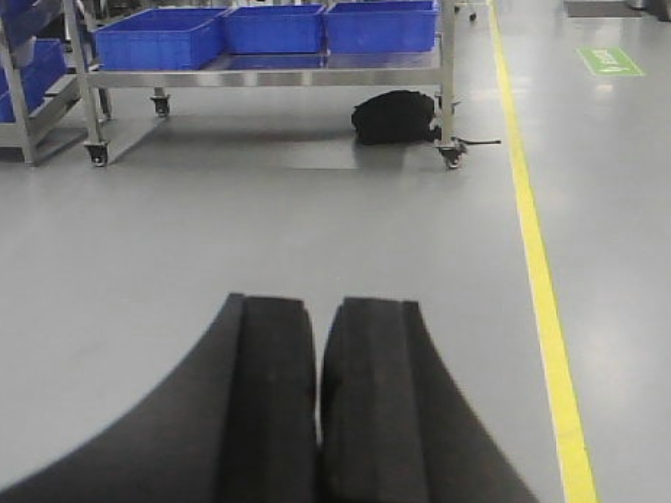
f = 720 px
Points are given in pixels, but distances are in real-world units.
The distance of the spot at pixel column 619, row 330 from the spot at pixel column 330, row 377 is about 1.78 metres.
Relative to the camera, the spot at pixel column 514, row 239 sits at a depth of 2.16 metres.
The distance between the lens and the spot at pixel column 480, row 308 is 1.82 metres.
Taking depth into account, the spot at pixel column 407, row 5 and the spot at pixel column 480, row 308 are 1.64 metres apart.
